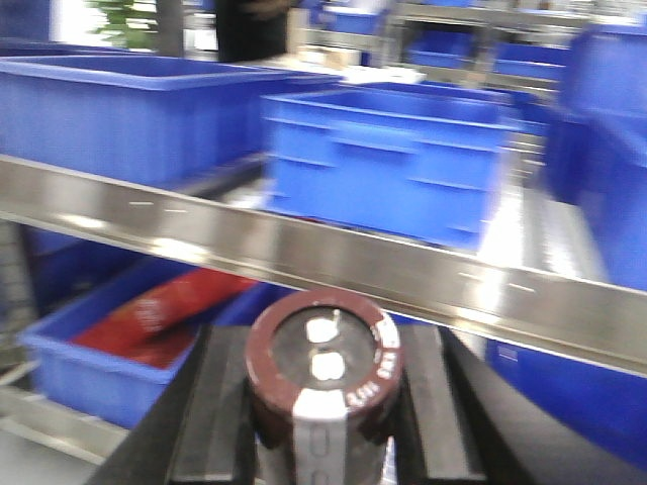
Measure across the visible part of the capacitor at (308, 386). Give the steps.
True span ≈ 2.8 cm
Edge pixels: (251, 386), (398, 386)
Span in pixels = 398 − 251 = 147 px
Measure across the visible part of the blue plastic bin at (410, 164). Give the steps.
True span ≈ 30.5 cm
Edge pixels: (271, 144), (500, 178)
Span in pixels = √((500 − 271)² + (178 − 144)²) = 232 px
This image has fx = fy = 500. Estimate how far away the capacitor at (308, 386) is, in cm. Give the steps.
Distance from the camera = focal length × true span / span in pixels = 500 × 2.8 / 147 = 9.5 cm
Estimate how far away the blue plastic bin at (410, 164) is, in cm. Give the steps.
Distance from the camera = focal length × true span / span in pixels = 500 × 30.5 / 232 = 65.7 cm
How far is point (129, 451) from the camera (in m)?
0.077
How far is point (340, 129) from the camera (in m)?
0.666
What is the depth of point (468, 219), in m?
0.631
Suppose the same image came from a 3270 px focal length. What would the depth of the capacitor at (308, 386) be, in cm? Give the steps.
Distance from the camera = focal length × true span / span in pixels = 3270 × 2.8 / 147 = 62.3 cm
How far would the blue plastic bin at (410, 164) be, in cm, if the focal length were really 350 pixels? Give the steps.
Distance from the camera = focal length × true span / span in pixels = 350 × 30.5 / 232 = 46.0 cm
